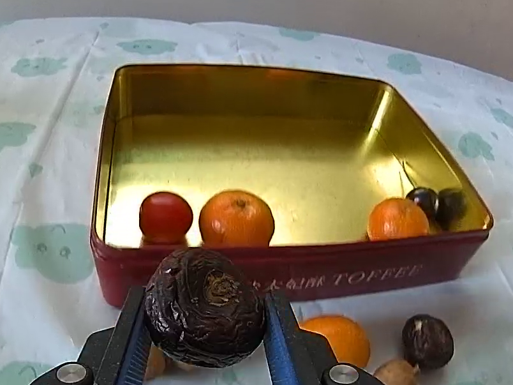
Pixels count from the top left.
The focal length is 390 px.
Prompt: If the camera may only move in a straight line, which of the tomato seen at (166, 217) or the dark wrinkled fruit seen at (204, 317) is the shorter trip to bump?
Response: The dark wrinkled fruit.

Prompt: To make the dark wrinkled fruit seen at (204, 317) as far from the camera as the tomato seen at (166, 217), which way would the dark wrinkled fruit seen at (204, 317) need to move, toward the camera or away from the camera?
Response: Away from the camera.

